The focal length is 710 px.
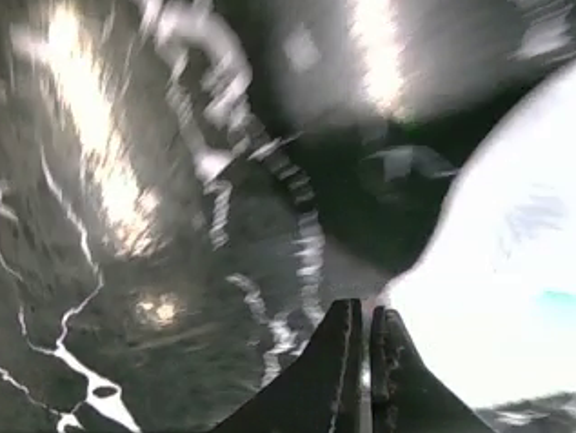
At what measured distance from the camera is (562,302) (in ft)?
0.686

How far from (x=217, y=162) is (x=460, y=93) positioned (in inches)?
2.78

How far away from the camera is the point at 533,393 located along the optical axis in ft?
0.742

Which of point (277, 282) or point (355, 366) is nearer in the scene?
point (355, 366)

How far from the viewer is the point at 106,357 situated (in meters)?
0.223

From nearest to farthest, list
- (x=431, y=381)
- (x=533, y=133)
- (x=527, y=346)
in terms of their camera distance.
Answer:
(x=431, y=381) → (x=533, y=133) → (x=527, y=346)

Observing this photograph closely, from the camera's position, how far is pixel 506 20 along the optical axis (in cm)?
18.8

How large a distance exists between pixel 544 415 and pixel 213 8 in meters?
0.179

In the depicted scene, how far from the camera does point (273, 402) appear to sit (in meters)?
0.091

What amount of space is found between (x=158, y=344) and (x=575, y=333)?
5.11 inches

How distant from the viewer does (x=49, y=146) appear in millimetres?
196

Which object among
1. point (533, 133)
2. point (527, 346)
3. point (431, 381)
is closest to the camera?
point (431, 381)

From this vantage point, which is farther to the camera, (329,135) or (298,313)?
(298,313)

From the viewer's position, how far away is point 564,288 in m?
0.207

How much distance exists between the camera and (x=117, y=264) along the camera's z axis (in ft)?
0.691

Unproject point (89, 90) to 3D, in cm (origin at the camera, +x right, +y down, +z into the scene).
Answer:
(-5.0, -3.2, 19.0)

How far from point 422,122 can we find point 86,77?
0.295ft

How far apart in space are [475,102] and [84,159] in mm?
108

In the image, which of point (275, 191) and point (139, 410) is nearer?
point (275, 191)

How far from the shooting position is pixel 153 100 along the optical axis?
192 millimetres

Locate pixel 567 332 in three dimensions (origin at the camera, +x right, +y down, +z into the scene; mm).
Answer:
(88, 36, 213)

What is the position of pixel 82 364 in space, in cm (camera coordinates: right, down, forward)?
(-6.2, 4.5, 22.4)

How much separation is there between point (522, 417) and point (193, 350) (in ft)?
0.391
